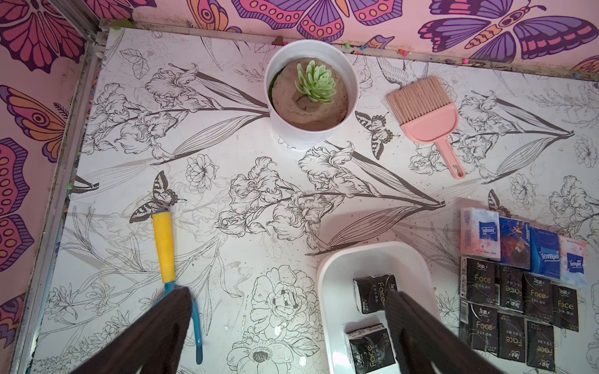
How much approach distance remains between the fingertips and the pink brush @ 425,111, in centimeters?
36.2 cm
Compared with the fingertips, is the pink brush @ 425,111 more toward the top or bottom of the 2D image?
top
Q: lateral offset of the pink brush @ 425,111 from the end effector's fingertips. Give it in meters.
right by 0.260 m
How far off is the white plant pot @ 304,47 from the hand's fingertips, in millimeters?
310 mm
